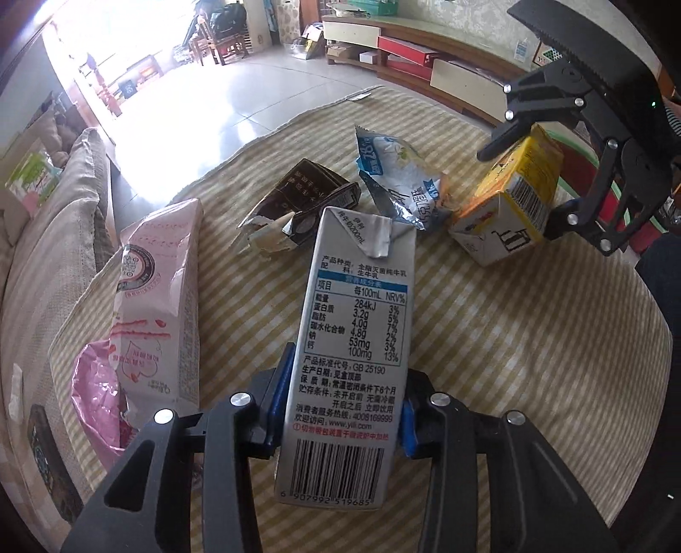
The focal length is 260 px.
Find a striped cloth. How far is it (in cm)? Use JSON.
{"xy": [532, 340], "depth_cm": 13.4}
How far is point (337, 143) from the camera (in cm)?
21.6
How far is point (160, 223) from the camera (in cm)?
14.7
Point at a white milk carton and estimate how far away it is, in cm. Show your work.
Location: (356, 327)
Endpoints: (294, 354), (407, 366)
Span in the image = sqrt((407 - 294)^2 + (366 - 354)^2) = 114 px
Actual span: about 3.7 cm
Depth = focal length * actual span / span in the image = 260 * 3.7 / 114 = 8.4 cm
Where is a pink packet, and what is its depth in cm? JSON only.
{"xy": [159, 297], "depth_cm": 11.3}
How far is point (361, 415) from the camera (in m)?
0.076
